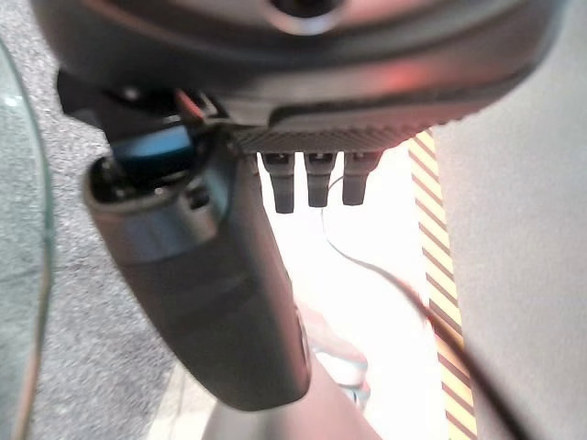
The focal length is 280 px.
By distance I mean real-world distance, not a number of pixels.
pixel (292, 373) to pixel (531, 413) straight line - 0.686 m
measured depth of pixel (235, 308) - 0.061 m
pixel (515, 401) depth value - 0.512 m
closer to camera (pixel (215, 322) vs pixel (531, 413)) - Pixel (215, 322)
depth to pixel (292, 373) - 0.085 m
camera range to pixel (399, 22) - 0.039 m
